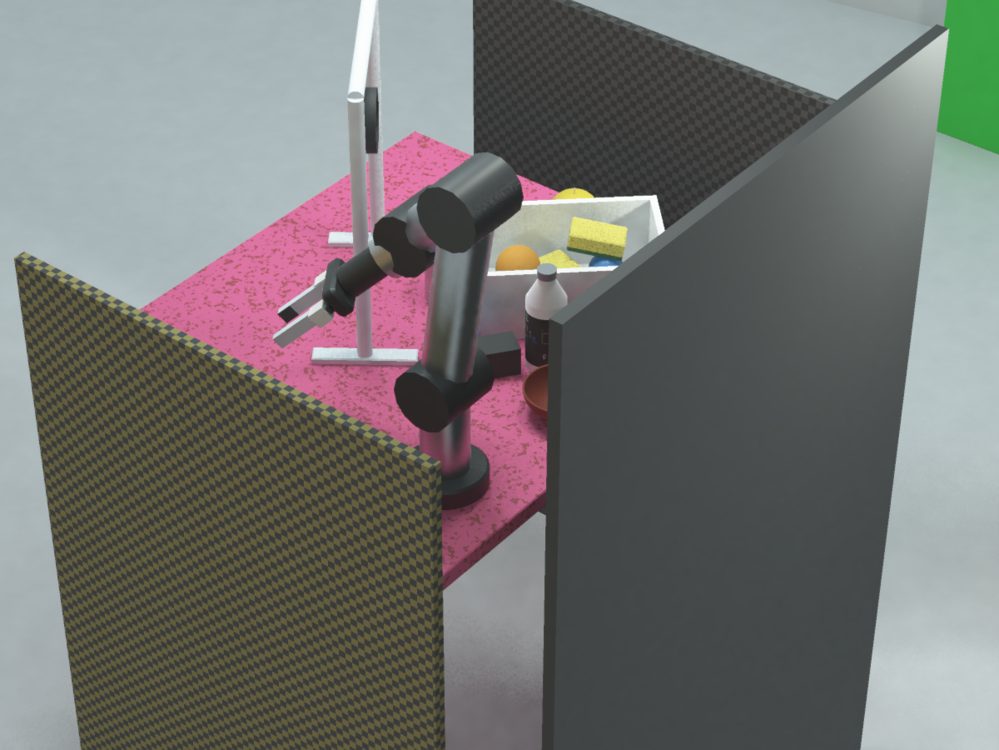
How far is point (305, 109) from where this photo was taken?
20.269 feet

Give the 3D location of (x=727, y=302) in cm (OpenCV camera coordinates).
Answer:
(30.0, -9.5, 336.2)

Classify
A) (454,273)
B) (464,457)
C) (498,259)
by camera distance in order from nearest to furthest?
(454,273), (464,457), (498,259)

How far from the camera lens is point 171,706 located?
405.5 centimetres

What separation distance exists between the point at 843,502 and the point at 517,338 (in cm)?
56.9

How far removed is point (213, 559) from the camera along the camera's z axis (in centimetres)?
376.7

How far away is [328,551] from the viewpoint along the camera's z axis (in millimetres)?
3567

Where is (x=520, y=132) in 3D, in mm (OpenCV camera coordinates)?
(37, -426, 4493)

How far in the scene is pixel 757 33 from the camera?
6478 millimetres

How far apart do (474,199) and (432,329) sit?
24.5 cm

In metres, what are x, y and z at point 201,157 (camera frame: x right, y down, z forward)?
(-0.701, -0.513, 6.006)

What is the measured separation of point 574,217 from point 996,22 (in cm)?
219.1

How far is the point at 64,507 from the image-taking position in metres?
3.97

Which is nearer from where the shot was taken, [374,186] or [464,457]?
[464,457]

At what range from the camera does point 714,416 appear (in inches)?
136.37

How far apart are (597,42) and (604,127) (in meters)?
0.16

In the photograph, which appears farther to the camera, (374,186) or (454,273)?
(374,186)

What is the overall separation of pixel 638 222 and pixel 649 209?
30 millimetres

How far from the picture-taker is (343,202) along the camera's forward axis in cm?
421.9

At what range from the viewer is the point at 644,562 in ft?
11.36

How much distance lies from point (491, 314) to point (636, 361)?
2.282 feet

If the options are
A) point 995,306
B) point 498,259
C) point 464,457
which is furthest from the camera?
point 995,306

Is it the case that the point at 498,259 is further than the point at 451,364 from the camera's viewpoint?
Yes
